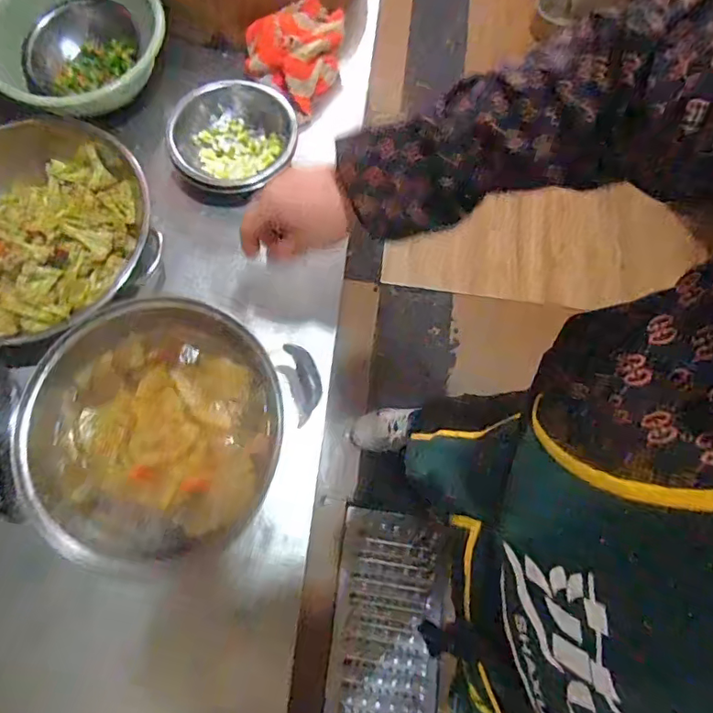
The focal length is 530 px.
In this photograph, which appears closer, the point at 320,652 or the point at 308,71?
the point at 308,71

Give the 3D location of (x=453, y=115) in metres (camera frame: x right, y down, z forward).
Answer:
(0.068, -0.176, 0.378)

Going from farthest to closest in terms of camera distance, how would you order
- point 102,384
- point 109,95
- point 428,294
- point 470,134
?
1. point 428,294
2. point 109,95
3. point 102,384
4. point 470,134

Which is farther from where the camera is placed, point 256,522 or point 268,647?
point 268,647

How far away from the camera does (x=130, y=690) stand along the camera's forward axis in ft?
3.196

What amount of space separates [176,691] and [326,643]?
36.4 cm

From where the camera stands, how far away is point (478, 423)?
4.542ft

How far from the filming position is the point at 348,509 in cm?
139.1

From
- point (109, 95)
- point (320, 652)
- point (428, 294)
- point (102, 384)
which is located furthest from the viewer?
point (428, 294)

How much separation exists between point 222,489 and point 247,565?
8.9cm

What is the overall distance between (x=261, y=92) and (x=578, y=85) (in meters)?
0.474

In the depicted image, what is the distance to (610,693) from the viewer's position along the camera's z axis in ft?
0.896

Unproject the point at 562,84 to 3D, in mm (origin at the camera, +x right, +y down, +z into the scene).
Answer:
(135, -182, 352)

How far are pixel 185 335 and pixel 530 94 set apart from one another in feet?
1.425

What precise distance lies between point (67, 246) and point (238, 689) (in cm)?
117.1

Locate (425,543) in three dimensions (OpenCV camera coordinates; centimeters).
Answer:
(16.2, 46.0, 137.4)

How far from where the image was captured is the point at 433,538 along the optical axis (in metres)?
1.377

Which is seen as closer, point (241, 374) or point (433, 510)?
point (241, 374)

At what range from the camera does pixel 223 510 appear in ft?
1.844

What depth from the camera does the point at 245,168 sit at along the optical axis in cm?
66.6

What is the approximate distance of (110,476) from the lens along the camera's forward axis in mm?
545

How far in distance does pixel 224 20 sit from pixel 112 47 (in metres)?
0.166

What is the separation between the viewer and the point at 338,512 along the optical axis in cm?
138.9
